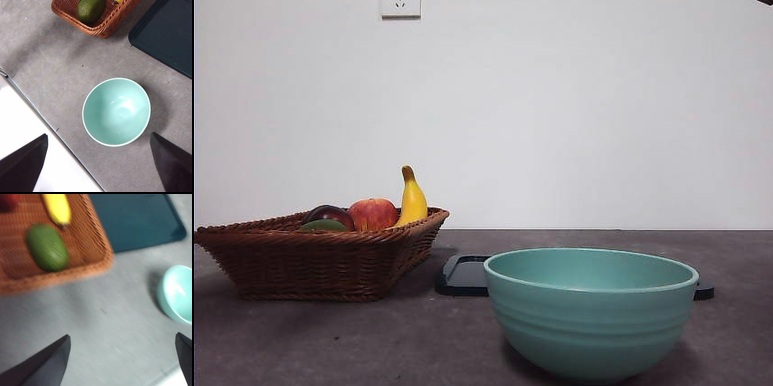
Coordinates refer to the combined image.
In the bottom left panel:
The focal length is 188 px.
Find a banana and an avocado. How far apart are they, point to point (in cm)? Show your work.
Banana: at (57, 208), depth: about 32.7 cm
Avocado: at (48, 247), depth: about 27.7 cm
Offset across the image: about 8.0 cm
Depth offset = 32.7 - 27.7 = 5.0 cm
Total distance = sqrt(offset across the image^2 + depth offset^2) = sqrt(8.0^2 + 5.0^2) = 9.4 cm
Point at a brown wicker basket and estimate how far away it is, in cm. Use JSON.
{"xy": [100, 243], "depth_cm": 32.8}
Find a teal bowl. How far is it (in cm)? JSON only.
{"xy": [186, 295], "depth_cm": 43.8}
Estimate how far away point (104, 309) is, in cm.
35.5
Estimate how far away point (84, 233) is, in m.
0.35
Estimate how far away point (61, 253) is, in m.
0.28
